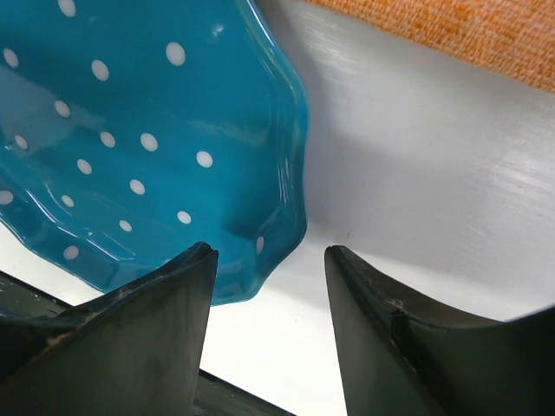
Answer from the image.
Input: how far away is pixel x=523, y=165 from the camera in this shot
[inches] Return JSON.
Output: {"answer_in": 4.3}
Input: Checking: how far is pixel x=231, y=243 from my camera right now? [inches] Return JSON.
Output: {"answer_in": 6.3}
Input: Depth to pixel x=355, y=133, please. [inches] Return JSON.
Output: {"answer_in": 4.7}
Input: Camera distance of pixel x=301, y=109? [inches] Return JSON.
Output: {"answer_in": 4.6}
